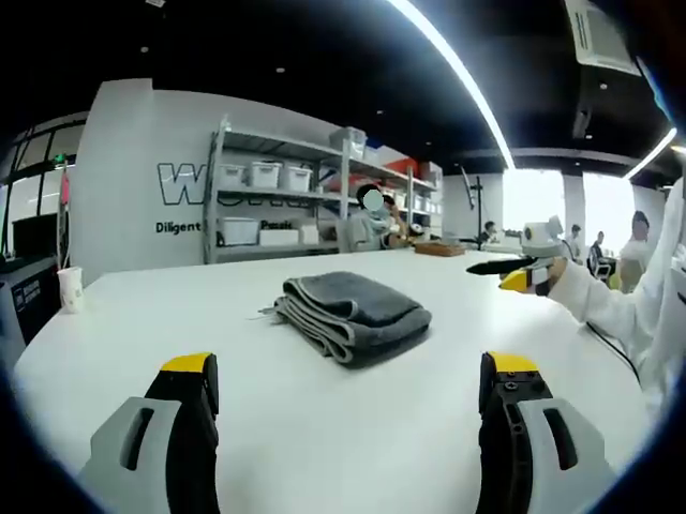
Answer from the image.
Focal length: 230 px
Is the distance from the camera to the point at 237,138 smaller than the distance from the camera to the point at 227,212? Return JSON.
=> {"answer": true}
Can you measure the point at 347,248 to the point at 227,212, in m? Return JSON.
=> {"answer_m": 1.52}
Depth of the point at 417,368 from the viewer, in m? Return JSON.
=> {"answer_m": 0.22}
Give me the depth of the point at 341,222. Report lengths in m. Return JSON.
=> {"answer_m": 1.89}
Which of these two is further from the camera: the point at 347,248, the point at 266,372? Return JSON.
=> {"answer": "point at 347,248"}
Between the point at 326,270 and the point at 341,222, how far is it, in m? Return JSON.
=> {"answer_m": 1.15}
